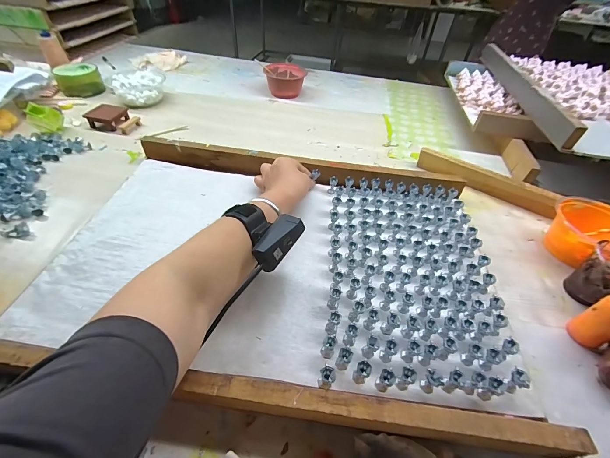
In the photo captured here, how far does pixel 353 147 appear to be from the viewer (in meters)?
0.659

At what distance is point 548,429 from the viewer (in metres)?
0.254

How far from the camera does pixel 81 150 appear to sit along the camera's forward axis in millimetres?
574

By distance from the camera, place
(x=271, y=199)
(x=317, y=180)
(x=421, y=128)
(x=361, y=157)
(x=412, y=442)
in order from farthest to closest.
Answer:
(x=421, y=128)
(x=361, y=157)
(x=317, y=180)
(x=271, y=199)
(x=412, y=442)

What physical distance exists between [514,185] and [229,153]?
53.5cm

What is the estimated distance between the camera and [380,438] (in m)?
0.269

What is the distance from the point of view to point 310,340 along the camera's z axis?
13.05 inches

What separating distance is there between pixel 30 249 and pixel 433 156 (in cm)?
69.9

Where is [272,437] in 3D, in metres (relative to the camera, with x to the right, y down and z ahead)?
(-0.030, 0.196, 0.271)

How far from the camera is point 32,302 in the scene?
0.334 metres

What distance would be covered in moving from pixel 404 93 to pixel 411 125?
8.92 inches

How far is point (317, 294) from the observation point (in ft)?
1.224

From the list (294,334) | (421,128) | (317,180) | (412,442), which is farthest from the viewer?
(421,128)

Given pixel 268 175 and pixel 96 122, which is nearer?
pixel 268 175

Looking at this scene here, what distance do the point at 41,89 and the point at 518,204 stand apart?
3.640 feet

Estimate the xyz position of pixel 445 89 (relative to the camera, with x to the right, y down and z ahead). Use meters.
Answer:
(0.473, -0.470, 0.968)

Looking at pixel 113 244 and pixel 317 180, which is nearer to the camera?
pixel 113 244

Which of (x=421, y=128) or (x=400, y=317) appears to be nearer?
(x=400, y=317)

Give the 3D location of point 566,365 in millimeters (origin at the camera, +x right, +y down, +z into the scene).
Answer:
(310, 162, 341)

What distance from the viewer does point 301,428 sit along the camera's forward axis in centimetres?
27.5

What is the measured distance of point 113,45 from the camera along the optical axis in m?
1.071

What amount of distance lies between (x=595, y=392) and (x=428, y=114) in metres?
0.722

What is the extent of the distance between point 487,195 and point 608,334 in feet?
0.994
